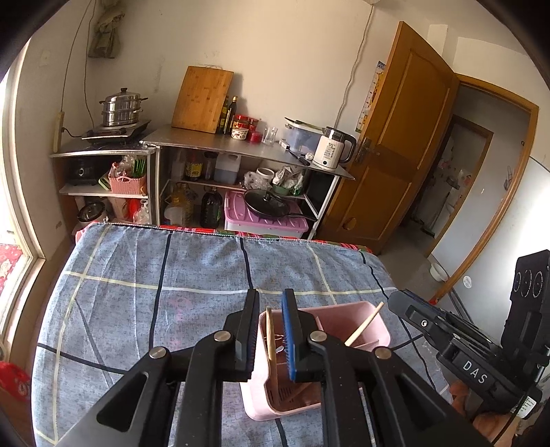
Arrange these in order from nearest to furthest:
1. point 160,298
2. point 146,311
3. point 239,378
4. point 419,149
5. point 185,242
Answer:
point 239,378 < point 146,311 < point 160,298 < point 185,242 < point 419,149

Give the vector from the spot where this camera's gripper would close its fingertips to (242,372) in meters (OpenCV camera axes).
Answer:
(-0.011, 0.013, -0.065)

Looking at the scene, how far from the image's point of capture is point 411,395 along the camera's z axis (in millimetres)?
47

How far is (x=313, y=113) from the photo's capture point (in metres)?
1.298

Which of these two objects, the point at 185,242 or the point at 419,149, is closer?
the point at 185,242

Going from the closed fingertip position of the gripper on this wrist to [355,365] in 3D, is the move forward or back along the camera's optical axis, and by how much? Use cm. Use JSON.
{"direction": "back", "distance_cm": 6.4}

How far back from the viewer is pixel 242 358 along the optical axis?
71mm

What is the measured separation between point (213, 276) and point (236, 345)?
308 mm

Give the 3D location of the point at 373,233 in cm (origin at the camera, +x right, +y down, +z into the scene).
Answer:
(88.2, -6.5, 170.2)

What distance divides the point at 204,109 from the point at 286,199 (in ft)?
2.788

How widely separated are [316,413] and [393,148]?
1.521m

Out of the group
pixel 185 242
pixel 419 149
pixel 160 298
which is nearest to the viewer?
pixel 160 298

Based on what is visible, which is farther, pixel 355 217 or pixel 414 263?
pixel 414 263

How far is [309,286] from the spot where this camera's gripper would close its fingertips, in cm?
30.2

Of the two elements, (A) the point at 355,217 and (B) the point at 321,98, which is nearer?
(B) the point at 321,98

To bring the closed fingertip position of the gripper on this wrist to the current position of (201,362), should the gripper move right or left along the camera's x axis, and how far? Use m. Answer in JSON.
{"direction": "left", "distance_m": 0.025}

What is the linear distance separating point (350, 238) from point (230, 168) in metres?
1.093

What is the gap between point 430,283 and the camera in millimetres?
1899

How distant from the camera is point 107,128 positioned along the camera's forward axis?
2.413 ft

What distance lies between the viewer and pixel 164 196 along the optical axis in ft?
3.893

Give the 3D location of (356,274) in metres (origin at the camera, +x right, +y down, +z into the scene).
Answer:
(0.209, 0.084, 0.490)

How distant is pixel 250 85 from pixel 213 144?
21.98 inches

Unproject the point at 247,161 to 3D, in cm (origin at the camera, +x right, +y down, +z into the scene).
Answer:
(-17.7, -55.9, 141.9)

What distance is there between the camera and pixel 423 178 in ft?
4.613

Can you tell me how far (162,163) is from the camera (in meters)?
0.995

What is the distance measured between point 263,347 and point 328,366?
111 mm

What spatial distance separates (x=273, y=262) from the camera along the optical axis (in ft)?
1.435
